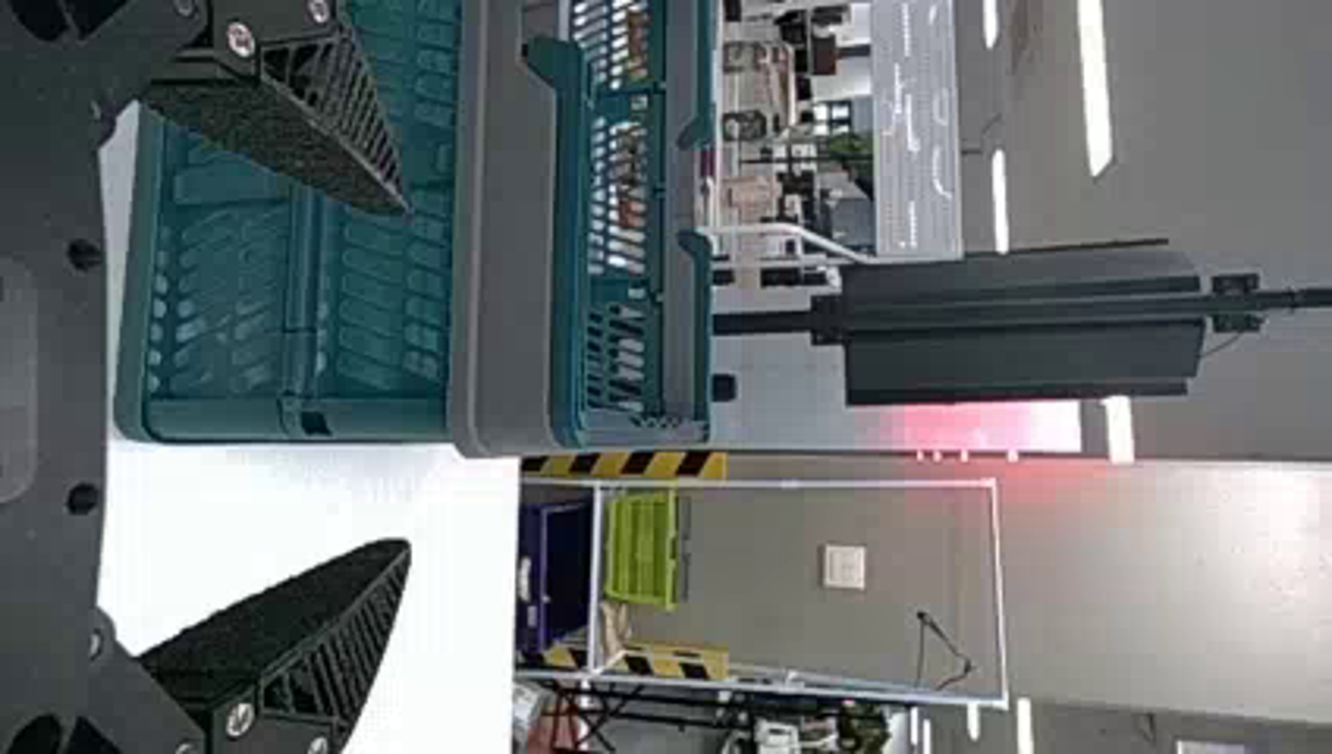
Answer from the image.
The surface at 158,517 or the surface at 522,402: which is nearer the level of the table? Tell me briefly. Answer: The surface at 158,517 is lower.
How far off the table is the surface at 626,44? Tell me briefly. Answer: Its height is 0.162 m.
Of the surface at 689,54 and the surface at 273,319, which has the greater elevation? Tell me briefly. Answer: It's the surface at 689,54.
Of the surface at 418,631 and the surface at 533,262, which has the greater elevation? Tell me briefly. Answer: It's the surface at 533,262.
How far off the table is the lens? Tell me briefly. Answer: The camera is at 0.351 m.
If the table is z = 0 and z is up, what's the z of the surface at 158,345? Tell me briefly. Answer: It's 0.020 m up.
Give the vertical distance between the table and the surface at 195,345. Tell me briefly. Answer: Its height is 0.036 m.
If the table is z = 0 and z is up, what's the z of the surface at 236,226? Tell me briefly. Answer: Its height is 0.060 m.
